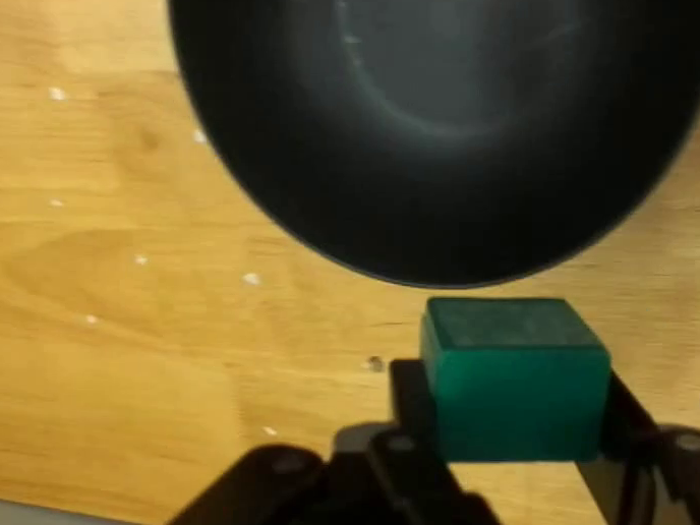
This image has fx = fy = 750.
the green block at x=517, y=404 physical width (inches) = 1.4
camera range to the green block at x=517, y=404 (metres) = 0.142
